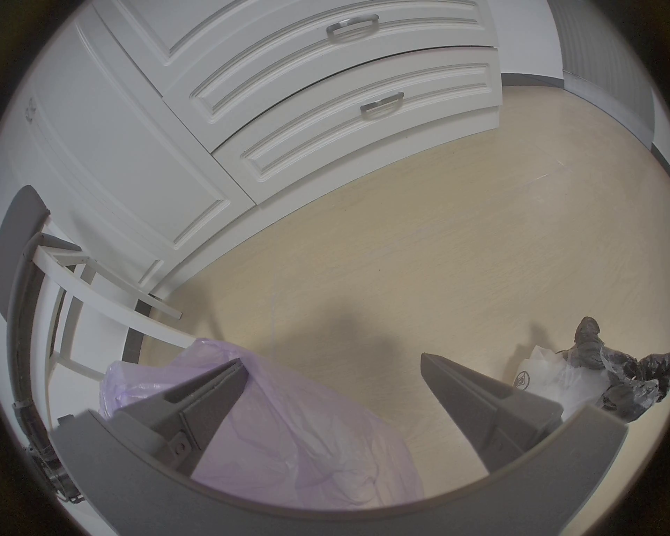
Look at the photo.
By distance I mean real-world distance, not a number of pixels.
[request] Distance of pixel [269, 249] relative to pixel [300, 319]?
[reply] 24.4 centimeters
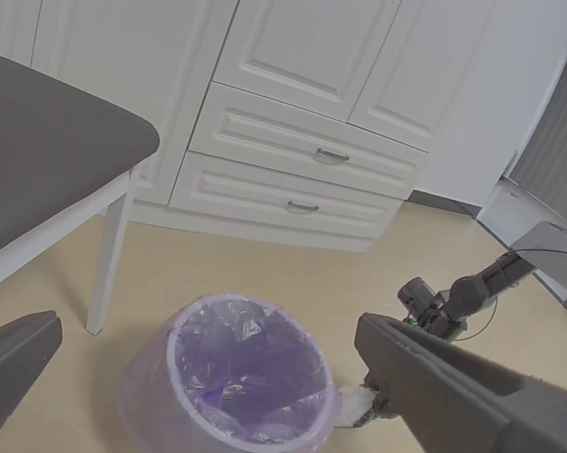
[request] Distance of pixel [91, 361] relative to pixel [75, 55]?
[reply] 61.4 centimeters
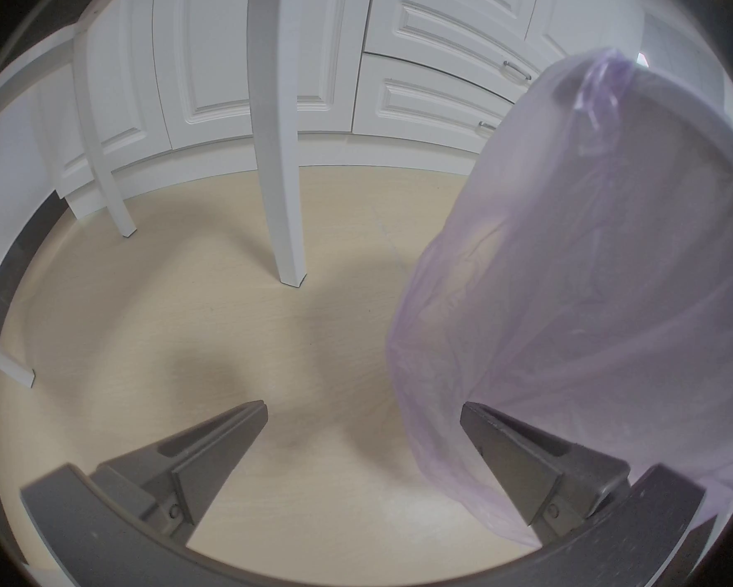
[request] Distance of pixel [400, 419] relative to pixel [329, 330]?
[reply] 11.5 centimeters
